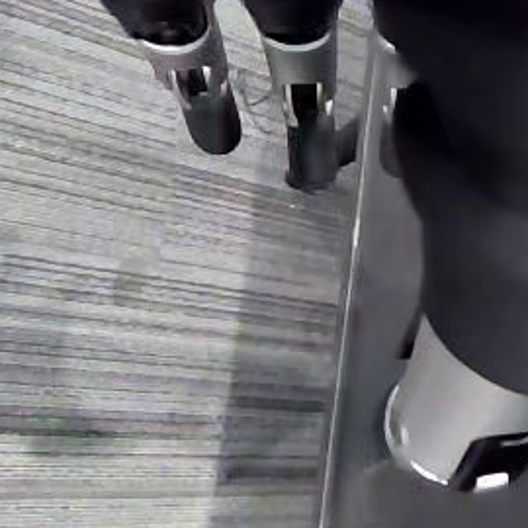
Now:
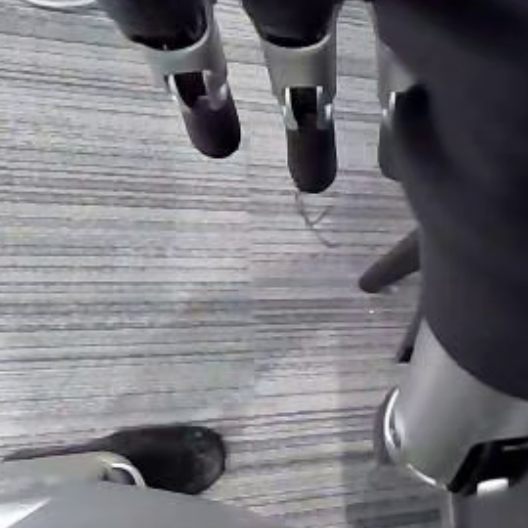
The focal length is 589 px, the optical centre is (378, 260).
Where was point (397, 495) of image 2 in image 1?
[281, 384]
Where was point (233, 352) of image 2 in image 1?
[145, 210]
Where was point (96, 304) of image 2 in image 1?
[5, 122]
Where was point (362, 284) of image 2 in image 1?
[289, 177]
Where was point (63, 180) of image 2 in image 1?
out of view
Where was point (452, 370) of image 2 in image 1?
on the gripper
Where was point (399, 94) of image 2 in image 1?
on the gripper
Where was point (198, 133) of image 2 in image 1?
on the gripper
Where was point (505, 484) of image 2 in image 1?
on the gripper
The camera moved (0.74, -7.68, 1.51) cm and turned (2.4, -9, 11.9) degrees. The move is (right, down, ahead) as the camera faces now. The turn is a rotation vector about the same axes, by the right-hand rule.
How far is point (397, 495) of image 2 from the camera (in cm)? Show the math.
In image 1: (281, 384)
Lens distortion: small
Corrected for the turn = (281, 384) rotated by (-2.4, 9, -11.9) degrees = (403, 416)
Parallax in y = 416 - 495 = -79 px
Pixels from centre = 416 - 260 = 156 px
Depth = (focal length * move down - pixels from centre * move ahead) / parallax = (589 * (-7.68) - 156 * 1.51) / (-79) = (-4523.52 - 235.56) / (-79) = -4759.08 / (-79) = 60.2 cm
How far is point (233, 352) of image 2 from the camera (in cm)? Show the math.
In image 1: (145, 210)
Lens distortion: small
Corrected for the turn = (145, 210) rotated by (-2.4, 9, -11.9) degrees = (244, 274)
Parallax in y = 274 - 352 = -78 px
Pixels from centre = 274 - 260 = 14 px
Depth = (focal length * move down - pixels from centre * move ahead) / parallax = (589 * (-7.68) - 14 * 1.51) / (-78) = (-4523.52 - 21.14) / (-78) = -4544.66 / (-78) = 58.3 cm
